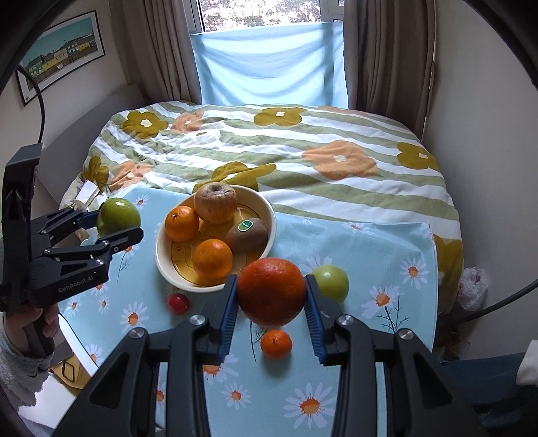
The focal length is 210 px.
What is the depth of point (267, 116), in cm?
97.7
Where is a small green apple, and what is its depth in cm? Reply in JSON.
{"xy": [331, 282], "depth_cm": 22.6}
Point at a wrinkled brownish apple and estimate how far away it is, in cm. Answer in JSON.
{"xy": [215, 202], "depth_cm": 30.0}
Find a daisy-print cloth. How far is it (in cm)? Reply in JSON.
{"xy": [370, 249], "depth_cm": 29.6}
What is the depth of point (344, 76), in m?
1.041
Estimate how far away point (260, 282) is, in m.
0.099
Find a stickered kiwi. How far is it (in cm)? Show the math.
Position in the image: (247, 234)
Edges: (243, 219), (251, 250)
Size in pixels = √((251 − 243)² + (250 − 219)²) = 32 px
Physical size ≈ 4.5 cm
Distance = focal length × physical size / size in pixels = 210 × 4.5 / 32 = 29.5 cm
